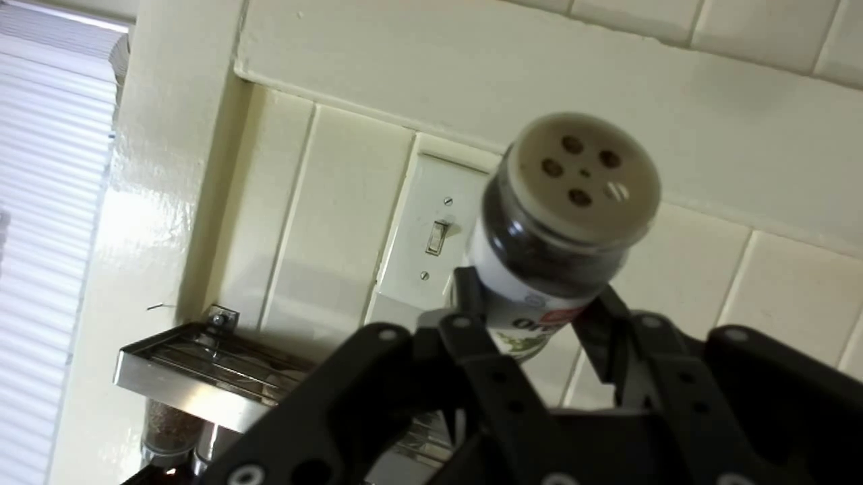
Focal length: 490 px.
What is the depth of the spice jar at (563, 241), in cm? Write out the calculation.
True size: about 4.1 cm
Edge pixels: (487, 185), (612, 277)
Size in pixels = sqrt((612 - 487)^2 + (277 - 185)^2) = 155 px
Distance = focal length * true size / size in pixels = 490 * 4.1 / 155 = 13.0 cm
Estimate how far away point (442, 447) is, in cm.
33.4
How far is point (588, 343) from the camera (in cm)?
14.8
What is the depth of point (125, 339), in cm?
38.5
